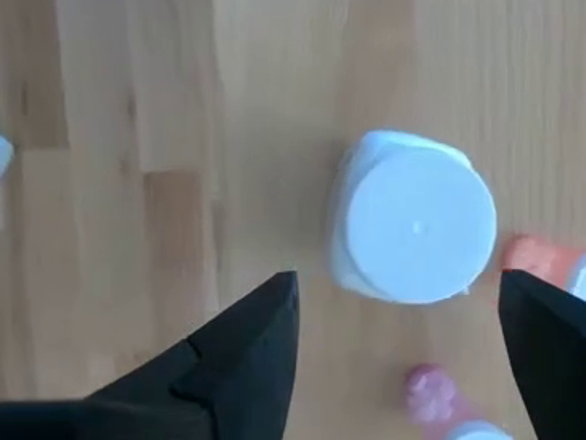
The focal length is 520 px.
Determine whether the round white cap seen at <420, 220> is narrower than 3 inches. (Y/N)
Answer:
Y.
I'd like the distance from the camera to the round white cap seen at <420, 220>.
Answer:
Depth: 5.1 inches.
